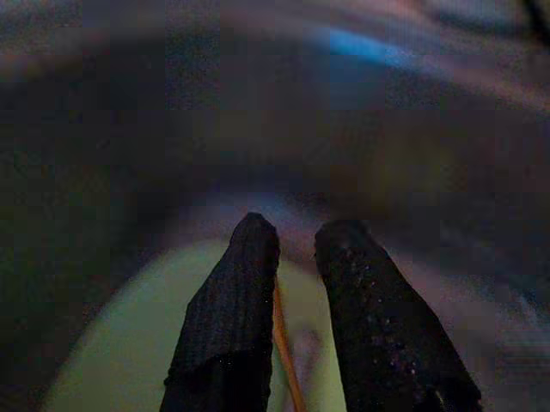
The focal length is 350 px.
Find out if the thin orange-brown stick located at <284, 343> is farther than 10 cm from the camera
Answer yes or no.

yes

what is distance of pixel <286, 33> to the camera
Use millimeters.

Roughly 218 mm from the viewpoint.

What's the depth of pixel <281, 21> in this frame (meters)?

Roughly 0.224 m from the viewpoint.

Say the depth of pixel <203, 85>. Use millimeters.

Close to 217 mm.

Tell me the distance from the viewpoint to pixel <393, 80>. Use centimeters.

That's 22.0 cm.

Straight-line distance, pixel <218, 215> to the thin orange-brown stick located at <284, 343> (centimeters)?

The distance is about 11.1 cm.

